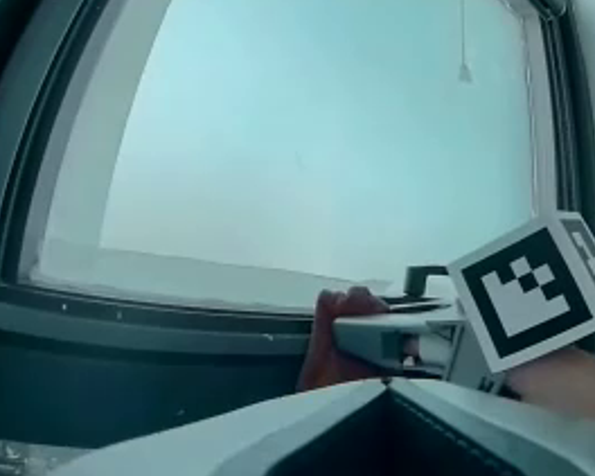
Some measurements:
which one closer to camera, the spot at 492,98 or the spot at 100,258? The spot at 100,258, it seems.
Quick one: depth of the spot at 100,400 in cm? Around 22.2 cm.
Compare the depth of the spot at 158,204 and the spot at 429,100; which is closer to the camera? The spot at 158,204 is nearer.
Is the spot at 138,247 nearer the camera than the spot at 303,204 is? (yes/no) Yes
